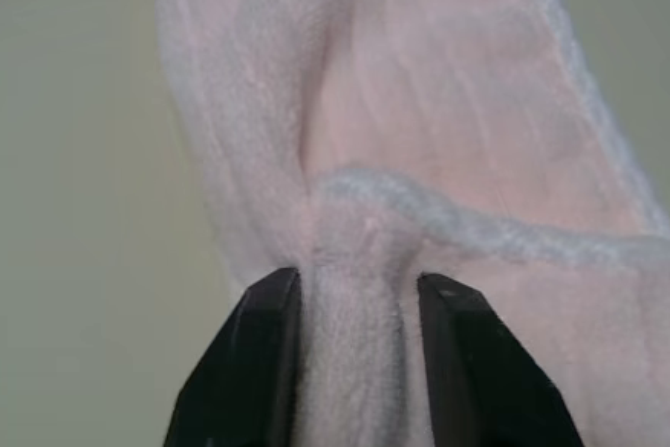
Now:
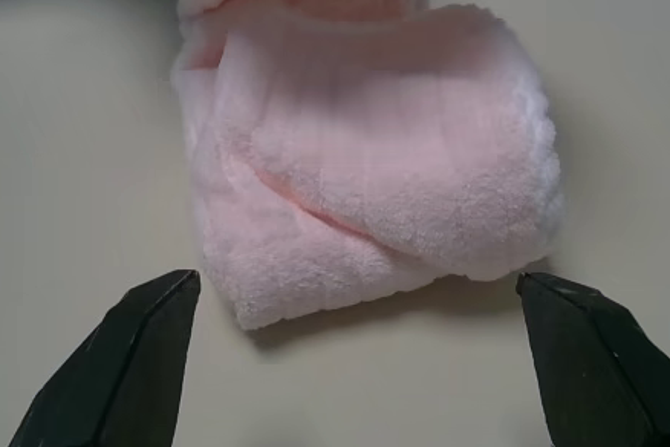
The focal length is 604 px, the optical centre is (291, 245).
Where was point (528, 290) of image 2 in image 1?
on the gripper
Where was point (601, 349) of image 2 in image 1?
on the gripper
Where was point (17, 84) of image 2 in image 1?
out of view
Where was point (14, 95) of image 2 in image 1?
out of view
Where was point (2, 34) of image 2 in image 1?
out of view
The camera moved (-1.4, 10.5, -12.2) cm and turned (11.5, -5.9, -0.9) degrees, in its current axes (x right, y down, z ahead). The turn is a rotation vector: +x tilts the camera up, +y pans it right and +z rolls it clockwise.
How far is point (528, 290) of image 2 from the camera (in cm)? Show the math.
In image 1: it moves with the camera, so can't triangulate
Estimated depth ≈ 12.1 cm
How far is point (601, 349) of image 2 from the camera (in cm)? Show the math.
In image 1: it moves with the camera, so can't triangulate
Estimated depth ≈ 9.2 cm
